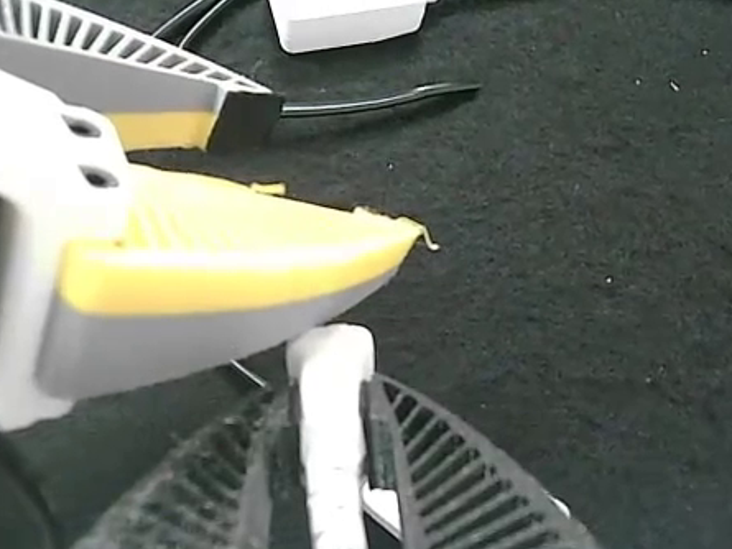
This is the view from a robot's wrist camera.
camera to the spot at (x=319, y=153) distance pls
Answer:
9.5 inches
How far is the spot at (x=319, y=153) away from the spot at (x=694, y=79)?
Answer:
5.4 inches
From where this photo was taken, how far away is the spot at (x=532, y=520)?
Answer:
3.7 inches
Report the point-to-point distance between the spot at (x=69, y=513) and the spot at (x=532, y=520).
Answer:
5.7 inches
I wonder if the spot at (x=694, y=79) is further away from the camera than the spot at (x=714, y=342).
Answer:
yes
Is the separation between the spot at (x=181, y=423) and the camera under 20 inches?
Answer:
yes
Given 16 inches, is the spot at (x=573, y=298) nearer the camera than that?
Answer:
yes
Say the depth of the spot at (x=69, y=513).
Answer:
7.7 inches
